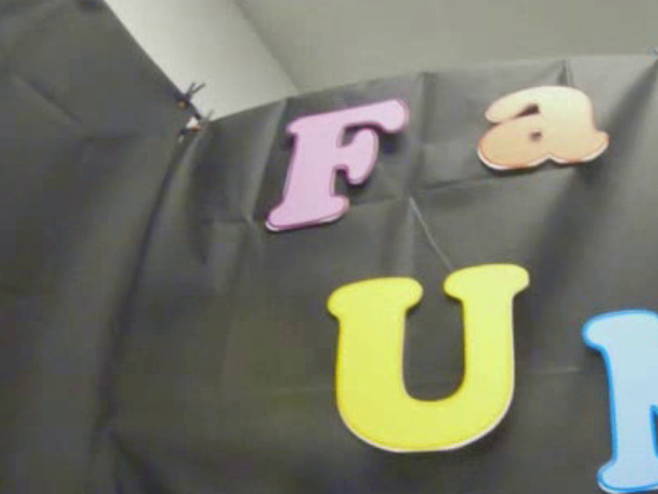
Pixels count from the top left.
Query: The point at [187, 237] or the point at [250, 36], which one's closer?
Result: The point at [187, 237]
Query: How far does the point at [496, 327] lie from the point of view of this shot? Spell it out.
Result: Eighty centimetres
Query: nearer the camera? the point at [212, 69] or the point at [192, 319]
Result: The point at [192, 319]
Query: Estimate the distance from the camera to the point at [245, 194]. Spell it out.
Result: One hundred twenty-one centimetres
Query: Give me the range from the camera to the point at [394, 17]. Spell it out.
Result: Two hundred thirty-eight centimetres
